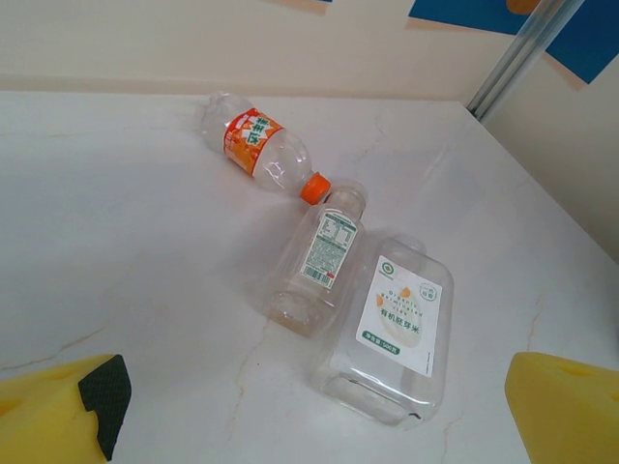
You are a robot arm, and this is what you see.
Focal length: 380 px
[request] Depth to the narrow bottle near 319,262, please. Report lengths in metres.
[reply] About 0.291 m.
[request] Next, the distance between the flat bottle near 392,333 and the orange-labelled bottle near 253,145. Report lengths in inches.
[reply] About 8.4 in.
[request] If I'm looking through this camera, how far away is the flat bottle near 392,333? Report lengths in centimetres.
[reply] About 27.6 cm.
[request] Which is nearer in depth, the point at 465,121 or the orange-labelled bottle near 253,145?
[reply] The orange-labelled bottle near 253,145.
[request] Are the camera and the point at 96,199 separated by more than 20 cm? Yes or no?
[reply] Yes.
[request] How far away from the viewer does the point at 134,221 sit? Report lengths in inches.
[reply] About 12.8 in.
